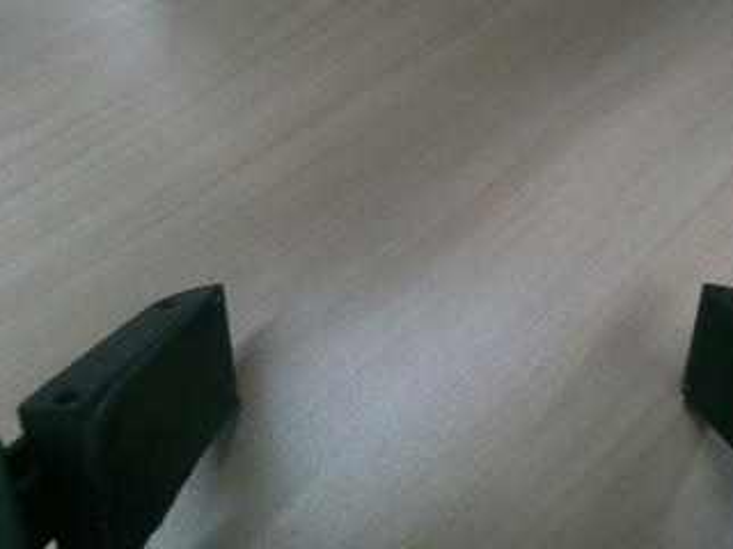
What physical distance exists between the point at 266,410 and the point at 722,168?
0.417 feet

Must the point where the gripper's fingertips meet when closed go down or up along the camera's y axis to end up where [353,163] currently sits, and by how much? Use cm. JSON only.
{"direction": "up", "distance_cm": 3.7}

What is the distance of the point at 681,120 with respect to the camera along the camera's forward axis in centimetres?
12.9

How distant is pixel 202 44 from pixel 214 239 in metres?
0.071

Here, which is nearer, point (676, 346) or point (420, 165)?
point (676, 346)

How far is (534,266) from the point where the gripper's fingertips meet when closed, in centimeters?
2.2

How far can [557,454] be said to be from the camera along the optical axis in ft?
0.310

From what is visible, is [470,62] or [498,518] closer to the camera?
[498,518]

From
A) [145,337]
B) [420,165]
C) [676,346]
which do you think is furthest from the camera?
[420,165]

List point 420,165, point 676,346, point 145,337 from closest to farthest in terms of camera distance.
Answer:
point 145,337 → point 676,346 → point 420,165

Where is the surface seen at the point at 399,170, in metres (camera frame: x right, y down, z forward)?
(0.009, -0.027, 0.129)

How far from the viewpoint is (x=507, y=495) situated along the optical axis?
0.092 meters

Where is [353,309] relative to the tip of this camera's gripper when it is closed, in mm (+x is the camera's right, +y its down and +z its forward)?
(-22, 0, 0)

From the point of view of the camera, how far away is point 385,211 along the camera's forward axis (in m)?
0.123

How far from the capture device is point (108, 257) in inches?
4.88

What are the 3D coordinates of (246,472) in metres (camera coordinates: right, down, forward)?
(-0.023, 0.039, 0.099)

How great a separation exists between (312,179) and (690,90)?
11.0 centimetres

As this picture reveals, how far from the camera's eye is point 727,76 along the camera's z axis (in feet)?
0.443

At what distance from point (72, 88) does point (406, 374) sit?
5.06 inches

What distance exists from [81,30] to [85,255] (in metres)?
0.084

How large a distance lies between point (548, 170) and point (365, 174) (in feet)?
0.156

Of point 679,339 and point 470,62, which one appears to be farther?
point 470,62

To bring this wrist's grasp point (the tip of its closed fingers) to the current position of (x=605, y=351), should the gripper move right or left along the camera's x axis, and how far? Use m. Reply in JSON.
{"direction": "right", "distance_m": 0.032}

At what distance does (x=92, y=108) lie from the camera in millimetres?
147

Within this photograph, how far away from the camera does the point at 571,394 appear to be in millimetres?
99

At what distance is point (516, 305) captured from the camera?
109mm

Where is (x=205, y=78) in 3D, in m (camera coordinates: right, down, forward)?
(-0.047, -0.057, 0.149)
